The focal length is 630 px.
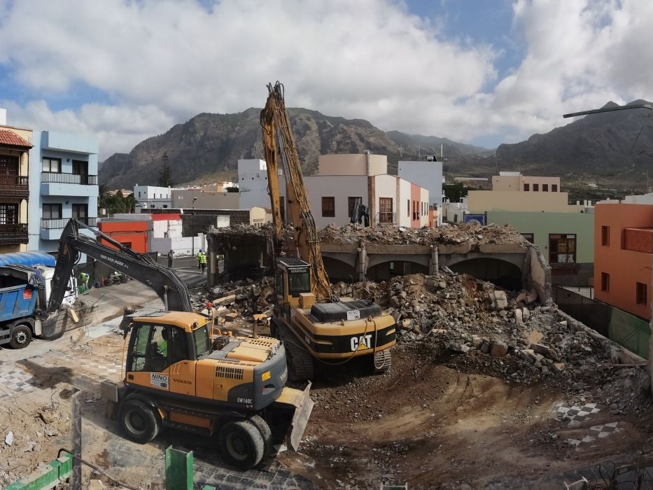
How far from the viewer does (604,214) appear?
24.0 m

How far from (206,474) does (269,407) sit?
4.78 feet

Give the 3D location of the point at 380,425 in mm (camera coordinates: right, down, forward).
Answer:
(954, 3257, 11433)

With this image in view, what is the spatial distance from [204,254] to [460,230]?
18.2m

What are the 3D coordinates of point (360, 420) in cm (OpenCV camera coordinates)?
(60, 324, 1173)

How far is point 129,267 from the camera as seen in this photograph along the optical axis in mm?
14500

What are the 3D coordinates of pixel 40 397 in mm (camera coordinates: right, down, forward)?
(-4943, 2622, 10727)

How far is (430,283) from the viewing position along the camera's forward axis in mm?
20053

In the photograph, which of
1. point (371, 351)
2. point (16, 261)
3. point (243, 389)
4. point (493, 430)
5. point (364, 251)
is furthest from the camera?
point (364, 251)

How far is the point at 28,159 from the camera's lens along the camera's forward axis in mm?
27447

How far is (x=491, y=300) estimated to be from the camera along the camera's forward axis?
759 inches

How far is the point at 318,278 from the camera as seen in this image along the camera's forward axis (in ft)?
59.0

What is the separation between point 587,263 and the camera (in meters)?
32.0

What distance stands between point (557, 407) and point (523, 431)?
1.31 meters

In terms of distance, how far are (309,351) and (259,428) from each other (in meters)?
4.26

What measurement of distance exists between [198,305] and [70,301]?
5151 mm

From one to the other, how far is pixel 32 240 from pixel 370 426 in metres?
22.3

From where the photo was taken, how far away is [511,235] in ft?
78.5

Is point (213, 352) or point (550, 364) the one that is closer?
point (213, 352)

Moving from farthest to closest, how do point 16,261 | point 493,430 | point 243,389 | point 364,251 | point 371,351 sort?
point 364,251 → point 16,261 → point 371,351 → point 493,430 → point 243,389

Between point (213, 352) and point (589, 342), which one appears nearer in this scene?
point (213, 352)

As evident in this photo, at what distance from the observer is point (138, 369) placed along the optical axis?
9705 mm

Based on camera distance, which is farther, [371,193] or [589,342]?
[371,193]
